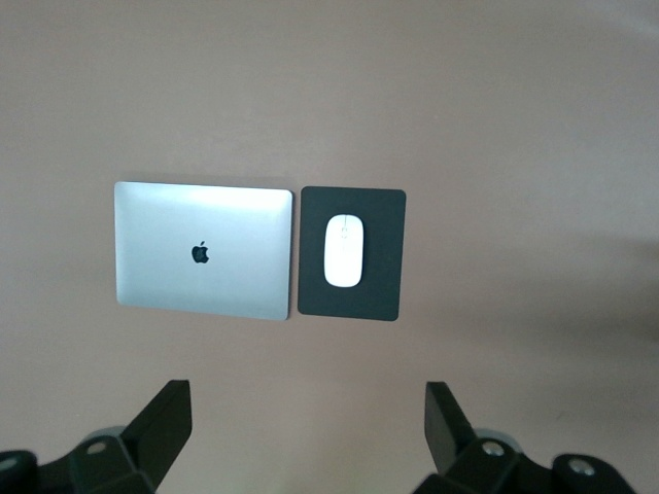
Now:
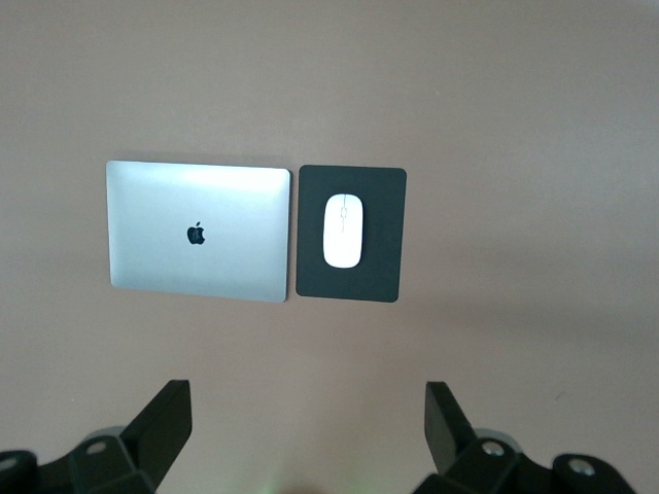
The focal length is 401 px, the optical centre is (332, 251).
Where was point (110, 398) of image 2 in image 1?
[115, 414]
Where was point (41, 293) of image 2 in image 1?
[49, 310]
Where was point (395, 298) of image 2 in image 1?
[395, 317]
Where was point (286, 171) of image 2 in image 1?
[289, 192]
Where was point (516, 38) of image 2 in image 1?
[512, 64]
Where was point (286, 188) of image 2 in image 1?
[288, 209]
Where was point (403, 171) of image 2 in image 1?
[402, 192]
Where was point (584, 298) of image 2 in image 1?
[583, 318]
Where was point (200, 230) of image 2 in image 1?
[204, 249]
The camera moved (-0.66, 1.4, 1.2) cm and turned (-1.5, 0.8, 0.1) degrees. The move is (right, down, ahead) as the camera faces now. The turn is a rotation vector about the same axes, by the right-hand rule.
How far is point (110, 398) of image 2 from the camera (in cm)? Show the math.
Same point in image 1: (115, 414)
Lens distortion: small
Without the rotation = (115, 414) rotated by (1.5, -0.8, -0.1) degrees = (110, 403)
Parallax in y = 403 - 398 = 5 px, too small to triangulate
Depth by eye ≈ 71.5 cm
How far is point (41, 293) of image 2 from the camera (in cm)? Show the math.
Same point in image 1: (49, 310)
Lens distortion: small
Without the rotation = (49, 310) rotated by (1.5, -0.8, -0.1) degrees = (42, 300)
Parallax in y = 300 - 293 = 7 px, too small to triangulate
Depth by eye ≈ 69.6 cm
